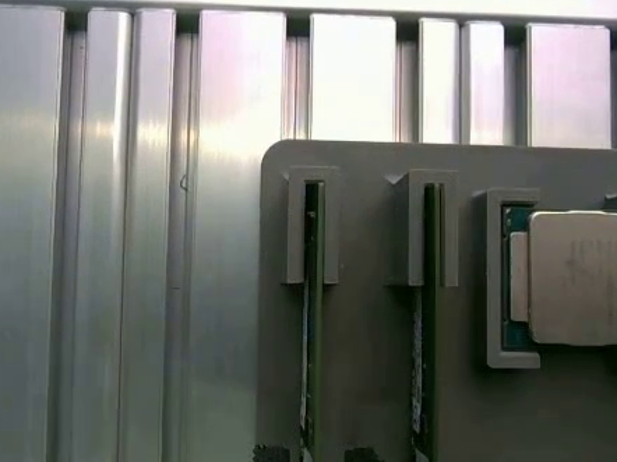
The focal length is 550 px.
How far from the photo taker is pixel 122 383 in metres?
0.185

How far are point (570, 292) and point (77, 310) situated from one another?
0.164 m

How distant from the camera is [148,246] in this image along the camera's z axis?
0.624 feet

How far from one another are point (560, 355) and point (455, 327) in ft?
0.122

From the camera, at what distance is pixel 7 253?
18.7cm

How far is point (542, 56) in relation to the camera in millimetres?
206

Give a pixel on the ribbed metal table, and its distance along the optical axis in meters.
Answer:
(14, 267), 0.186 meters

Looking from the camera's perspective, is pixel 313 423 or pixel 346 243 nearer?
pixel 313 423

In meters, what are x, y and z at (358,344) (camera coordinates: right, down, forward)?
(0.016, 0.038, 0.183)

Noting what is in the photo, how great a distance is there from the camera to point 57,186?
191 millimetres

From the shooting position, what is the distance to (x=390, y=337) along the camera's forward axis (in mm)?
184

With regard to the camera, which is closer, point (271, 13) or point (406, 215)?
point (406, 215)

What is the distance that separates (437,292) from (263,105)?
9.0 centimetres

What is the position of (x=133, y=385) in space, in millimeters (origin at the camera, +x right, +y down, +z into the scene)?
(-60, 53, 185)

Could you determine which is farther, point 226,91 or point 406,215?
point 226,91

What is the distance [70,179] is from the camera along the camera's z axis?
0.635ft

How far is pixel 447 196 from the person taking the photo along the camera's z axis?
0.551 feet

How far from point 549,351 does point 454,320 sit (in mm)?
34

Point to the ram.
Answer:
[309, 323]

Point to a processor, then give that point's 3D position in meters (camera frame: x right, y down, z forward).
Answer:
(586, 279), at (0.089, 0.016, 0.177)
